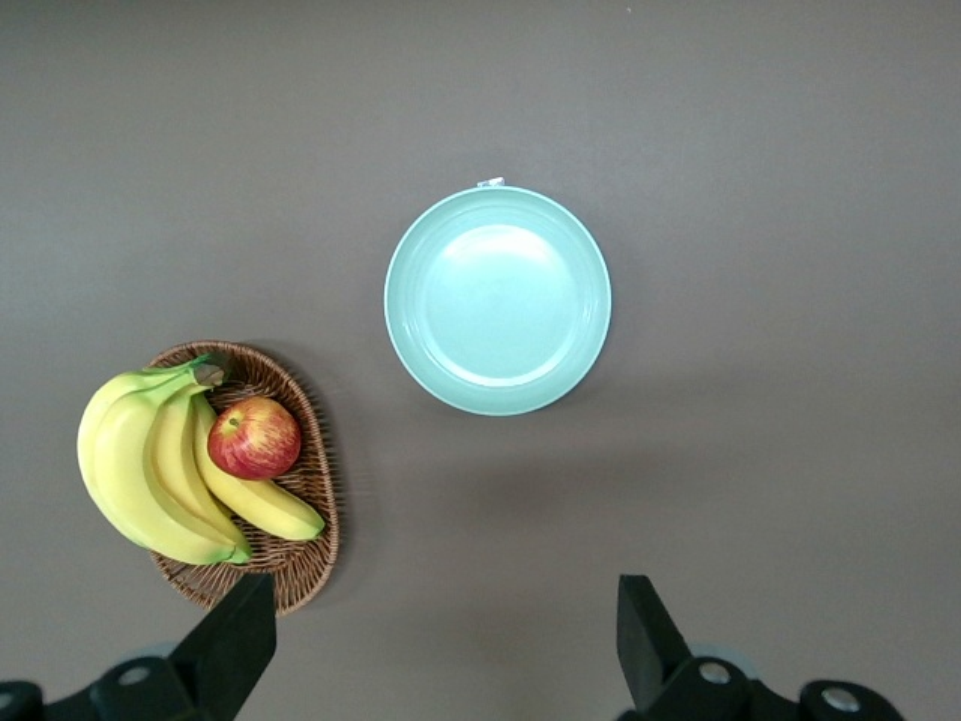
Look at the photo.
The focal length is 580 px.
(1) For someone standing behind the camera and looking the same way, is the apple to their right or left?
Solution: Left.
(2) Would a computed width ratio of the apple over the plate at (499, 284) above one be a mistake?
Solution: Yes.
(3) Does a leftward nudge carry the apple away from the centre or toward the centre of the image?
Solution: Away from the centre.
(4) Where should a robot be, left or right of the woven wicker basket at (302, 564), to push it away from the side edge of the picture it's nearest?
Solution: Left.
